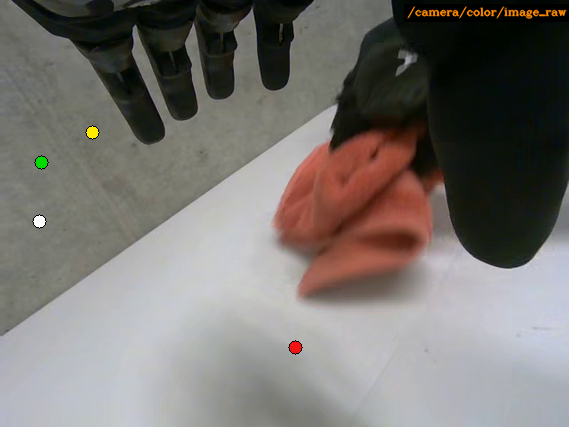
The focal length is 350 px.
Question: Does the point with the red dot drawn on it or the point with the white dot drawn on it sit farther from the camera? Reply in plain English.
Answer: Depth comparison of the point with the red dot drawn on it and the point with the white dot drawn on it: the farther is the point with the white dot drawn on it.

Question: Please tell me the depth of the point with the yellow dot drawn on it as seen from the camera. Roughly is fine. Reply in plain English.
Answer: The depth at the point with the yellow dot drawn on it is 592 mm.

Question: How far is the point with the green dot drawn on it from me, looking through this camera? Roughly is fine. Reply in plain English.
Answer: From the viewpoint of this photo, the point with the green dot drawn on it is 548 mm away.

